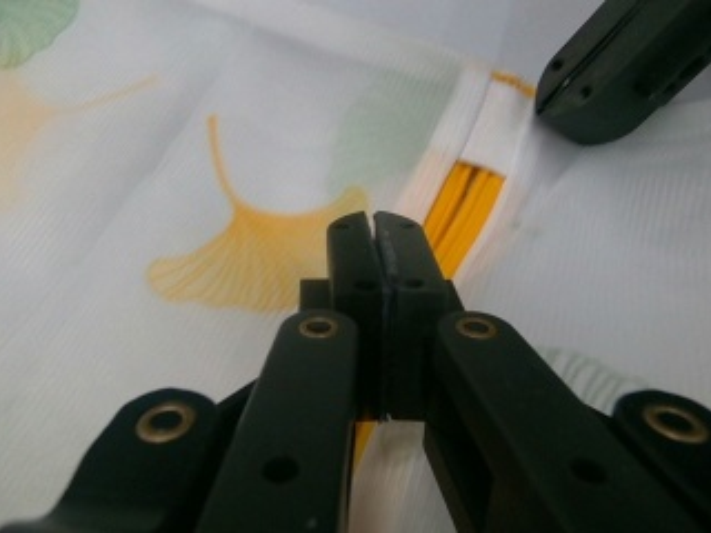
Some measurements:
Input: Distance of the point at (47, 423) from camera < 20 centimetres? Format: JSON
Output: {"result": true}
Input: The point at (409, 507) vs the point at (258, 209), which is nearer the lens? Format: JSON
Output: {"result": "point at (409, 507)"}
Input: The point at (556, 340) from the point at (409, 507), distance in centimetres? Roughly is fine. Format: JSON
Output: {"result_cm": 5}
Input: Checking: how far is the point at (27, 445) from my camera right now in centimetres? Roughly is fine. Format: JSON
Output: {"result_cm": 10}
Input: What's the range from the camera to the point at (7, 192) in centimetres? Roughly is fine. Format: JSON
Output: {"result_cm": 12}
